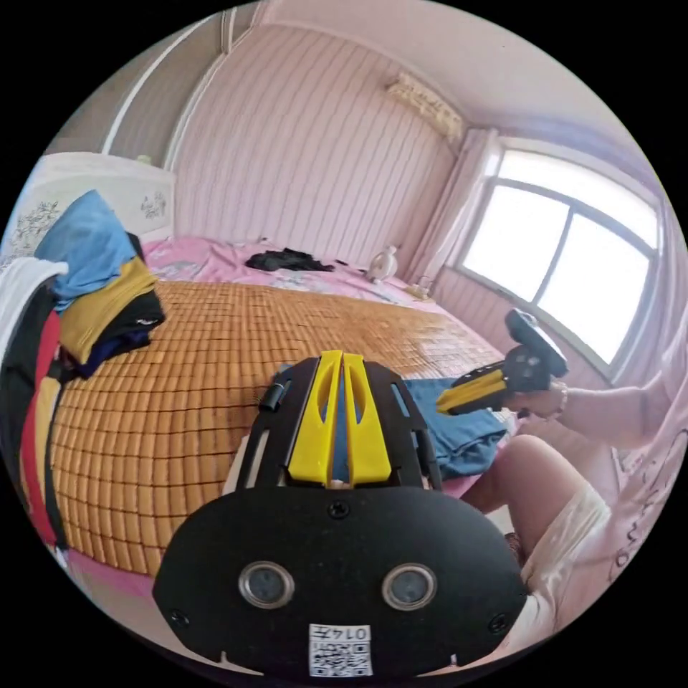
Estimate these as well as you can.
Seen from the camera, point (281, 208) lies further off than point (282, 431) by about 1.565 m.
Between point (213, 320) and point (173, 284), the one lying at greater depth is point (173, 284).
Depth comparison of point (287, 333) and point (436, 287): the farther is point (436, 287).
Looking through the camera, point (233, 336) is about 0.510 m away.
